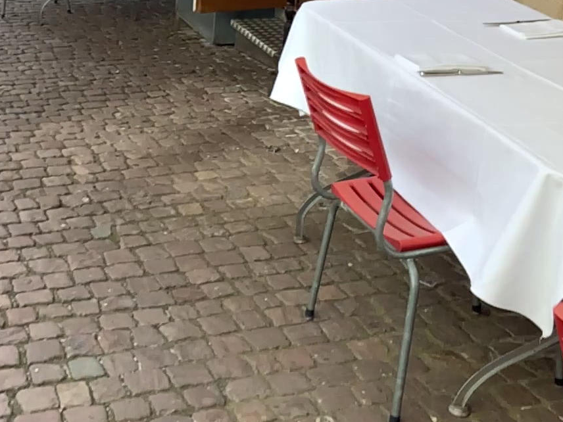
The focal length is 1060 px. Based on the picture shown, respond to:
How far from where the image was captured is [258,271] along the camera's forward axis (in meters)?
3.22

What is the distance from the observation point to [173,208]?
12.1 feet

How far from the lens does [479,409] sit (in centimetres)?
256

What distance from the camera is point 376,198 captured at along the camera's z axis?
2671mm

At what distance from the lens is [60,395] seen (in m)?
2.51

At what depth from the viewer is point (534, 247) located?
2193mm

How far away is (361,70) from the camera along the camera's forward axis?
9.43 feet

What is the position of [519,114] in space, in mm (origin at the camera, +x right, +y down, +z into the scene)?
(540, -223, 2461)

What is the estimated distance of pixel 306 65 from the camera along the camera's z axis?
314 centimetres

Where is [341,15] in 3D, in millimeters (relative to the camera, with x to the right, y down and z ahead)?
(187, -603, 3253)

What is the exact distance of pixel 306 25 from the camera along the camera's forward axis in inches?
129

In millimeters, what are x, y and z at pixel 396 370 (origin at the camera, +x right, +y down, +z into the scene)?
(276, 387, 2658)
